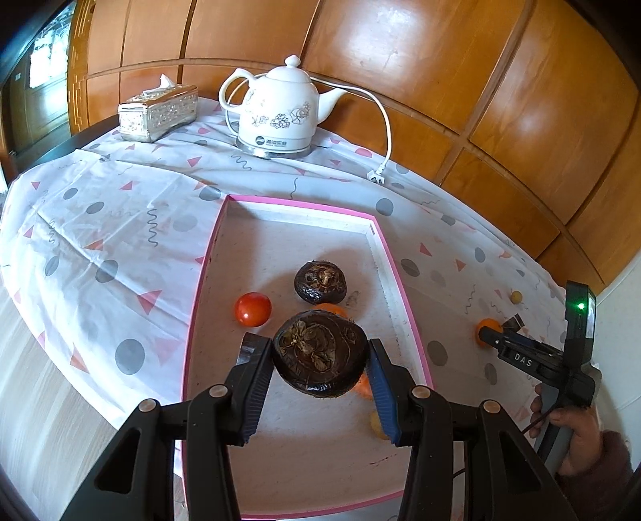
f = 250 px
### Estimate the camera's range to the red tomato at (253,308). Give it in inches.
7.4 in

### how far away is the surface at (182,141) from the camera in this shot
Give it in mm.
375 mm

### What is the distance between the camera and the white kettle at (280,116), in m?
0.342 m

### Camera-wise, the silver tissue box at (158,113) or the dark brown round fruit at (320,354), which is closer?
the dark brown round fruit

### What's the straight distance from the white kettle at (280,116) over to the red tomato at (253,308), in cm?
33.2 cm

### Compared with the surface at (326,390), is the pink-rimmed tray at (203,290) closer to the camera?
no

